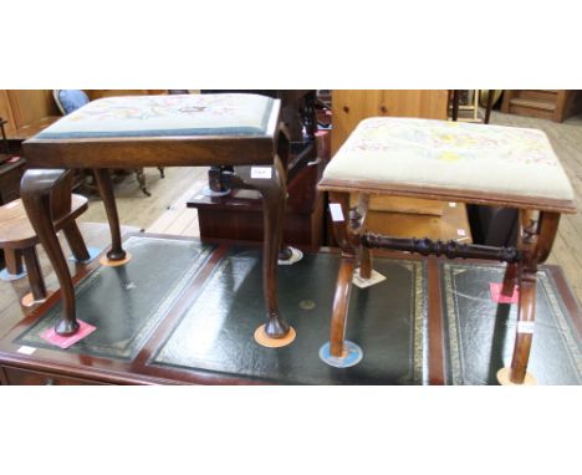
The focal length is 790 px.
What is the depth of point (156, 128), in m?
1.49
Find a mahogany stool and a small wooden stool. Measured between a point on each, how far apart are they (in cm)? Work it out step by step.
Mahogany stool: pixel (163, 146), depth ≈ 147.7 cm
Small wooden stool: pixel (448, 179), depth ≈ 141.7 cm
Offset in the image plane ≈ 52.7 cm
Depth offset = 147.7 − 141.7 = 6.0 cm
Straight-line distance = √(offset in the image plane² + depth offset²) = √(52.7² + 6.0²) = 53.0 cm
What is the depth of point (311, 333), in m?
1.69
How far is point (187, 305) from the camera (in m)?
1.82
